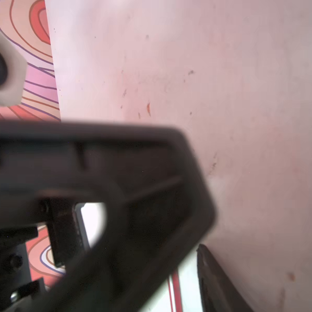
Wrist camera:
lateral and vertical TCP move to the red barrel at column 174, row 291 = Right: 0.010 metres and down: 0.046 metres
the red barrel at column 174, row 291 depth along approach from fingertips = 0.008 metres
